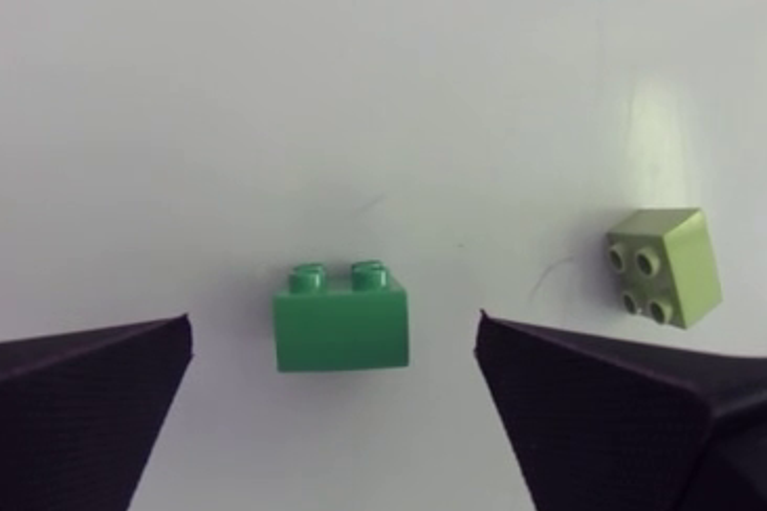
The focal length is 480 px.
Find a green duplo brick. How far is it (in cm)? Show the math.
Location: (340, 319)
Endpoints: (272, 319), (406, 314)
Size in pixels = sqrt((406 - 272)^2 + (319 - 314)^2) = 134 px
Actual size: about 3.1 cm
Depth = focal length * actual size / size in pixels = 480 * 3.1 / 134 = 11.1 cm
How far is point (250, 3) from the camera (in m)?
0.14
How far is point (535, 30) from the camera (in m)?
0.14
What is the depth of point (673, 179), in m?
0.14
